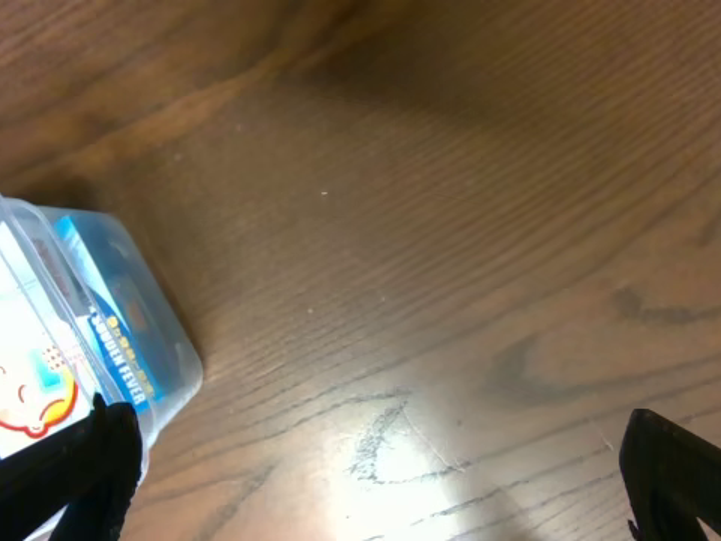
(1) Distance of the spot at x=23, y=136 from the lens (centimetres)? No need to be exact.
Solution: 26 cm.
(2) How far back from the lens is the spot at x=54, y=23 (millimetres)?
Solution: 258 mm or so.
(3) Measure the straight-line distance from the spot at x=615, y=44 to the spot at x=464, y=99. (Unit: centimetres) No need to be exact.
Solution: Best guess: 8 cm.
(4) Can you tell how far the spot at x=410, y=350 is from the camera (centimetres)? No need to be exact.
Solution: The spot at x=410, y=350 sits about 26 cm away.
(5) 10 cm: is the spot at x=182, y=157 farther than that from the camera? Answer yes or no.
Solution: yes
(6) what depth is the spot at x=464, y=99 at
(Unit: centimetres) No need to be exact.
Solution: About 25 cm from the camera.
